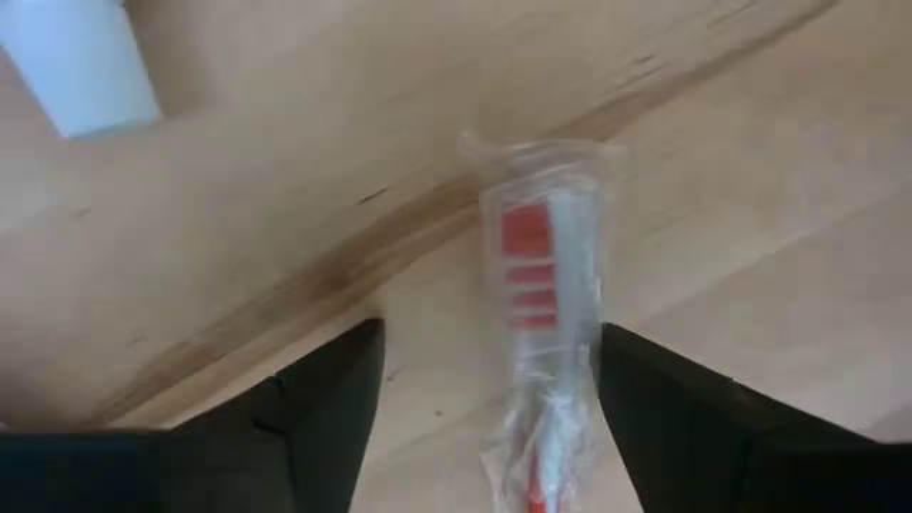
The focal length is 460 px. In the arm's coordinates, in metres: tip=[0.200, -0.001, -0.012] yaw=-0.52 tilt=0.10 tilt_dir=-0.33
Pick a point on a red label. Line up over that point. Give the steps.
Red label: at (545, 271)
Going straight down, the gripper lands at: (494, 334)
Offset right in the picture ≈ 0.011 m
Offset up in the picture ≈ 0.018 m
Picture right, in the arm's axes = (cos(yaw), sin(yaw)) = (cos(-0.52), sin(-0.52)) = (0.868, -0.497)
Picture up, in the arm's axes = (-sin(yaw), cos(yaw)) = (0.497, 0.868)
Move = offset right * picture right + offset up * picture up = 0.011 * (0.868, -0.497) + 0.018 * (0.497, 0.868) = (0.018, 0.010) m
Goal = tip + move = (0.200, -0.001) + (0.018, 0.010) = (0.218, 0.009) m
Distance to move = sqrt(0.018^2 + 0.010^2) = 0.021 m
Lined up to begin with (within 0.02 m)? 0.021 >= 0.02, so no
